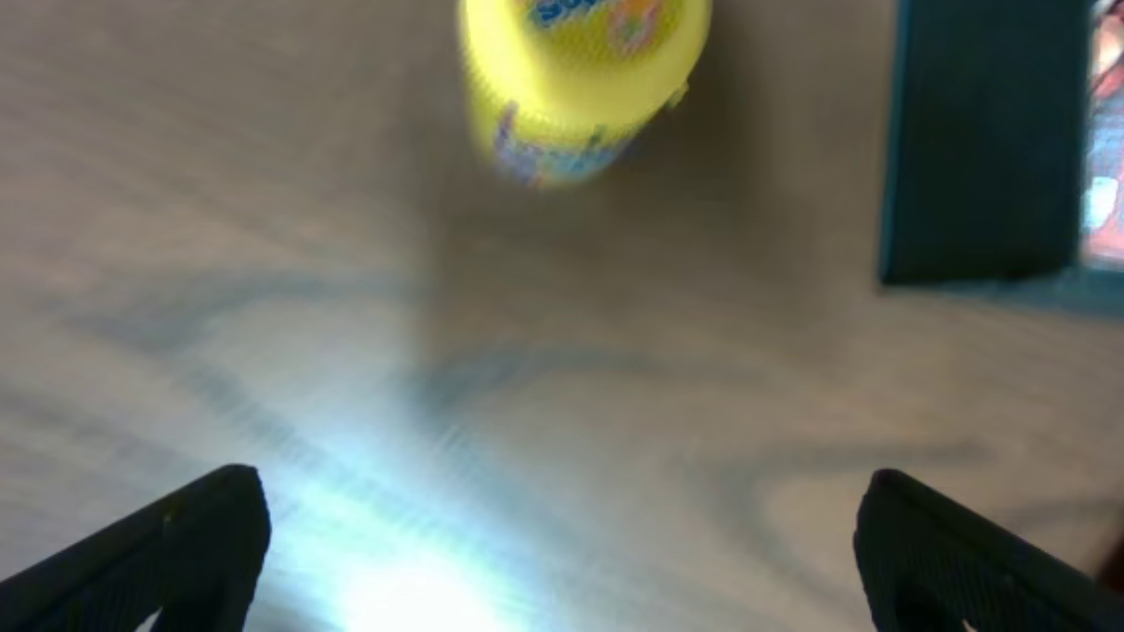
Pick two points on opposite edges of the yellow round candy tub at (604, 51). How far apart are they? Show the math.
True size ≈ 5.3 cm
Endpoints: (463, 51), (700, 51)
Size in pixels = 700 - 463 = 237 px
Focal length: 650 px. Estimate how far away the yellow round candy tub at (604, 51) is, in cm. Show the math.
Distance = focal length · true size / size in pixels = 650 · 5.3 / 237 = 14.5 cm
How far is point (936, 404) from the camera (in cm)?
23.9
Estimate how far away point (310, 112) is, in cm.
21.7
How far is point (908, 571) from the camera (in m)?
0.080
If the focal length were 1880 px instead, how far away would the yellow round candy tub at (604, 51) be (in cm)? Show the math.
Distance = focal length · true size / size in pixels = 1880 · 5.3 / 237 = 42.0 cm
